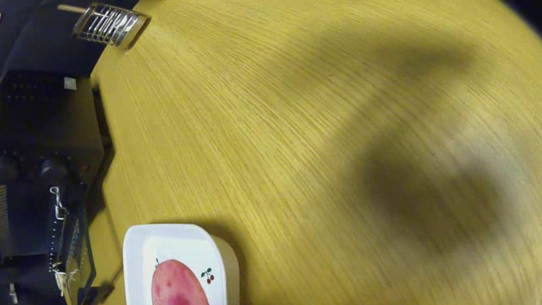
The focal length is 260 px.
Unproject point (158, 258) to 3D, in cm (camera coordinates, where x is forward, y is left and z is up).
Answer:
(18.1, 9.3, -9.8)

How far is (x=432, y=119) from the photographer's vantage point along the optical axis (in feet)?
0.372

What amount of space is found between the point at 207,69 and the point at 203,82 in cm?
1.6

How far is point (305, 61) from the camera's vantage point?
16.4 centimetres

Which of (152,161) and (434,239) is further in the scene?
(152,161)

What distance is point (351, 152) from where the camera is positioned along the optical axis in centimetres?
13.4

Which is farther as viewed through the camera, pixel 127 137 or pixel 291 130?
pixel 127 137

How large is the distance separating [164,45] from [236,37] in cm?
13.0

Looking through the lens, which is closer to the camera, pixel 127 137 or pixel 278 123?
pixel 278 123

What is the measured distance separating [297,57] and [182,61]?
0.138 m

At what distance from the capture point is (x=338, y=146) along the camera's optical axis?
139 millimetres

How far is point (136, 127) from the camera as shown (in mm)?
269

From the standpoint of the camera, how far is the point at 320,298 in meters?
0.118

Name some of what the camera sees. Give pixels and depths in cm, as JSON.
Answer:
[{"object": "black toaster oven", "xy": [33, 164], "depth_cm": 21.7}, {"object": "white square plate", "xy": [142, 268], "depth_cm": 19.1}, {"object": "wooden table", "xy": [353, 156], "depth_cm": 13.3}]

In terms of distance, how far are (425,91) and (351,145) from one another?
0.058 m

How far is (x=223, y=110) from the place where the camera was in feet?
0.636

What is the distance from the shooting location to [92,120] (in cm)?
31.4

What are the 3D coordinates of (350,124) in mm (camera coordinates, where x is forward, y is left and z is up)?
(138, -44, 19)
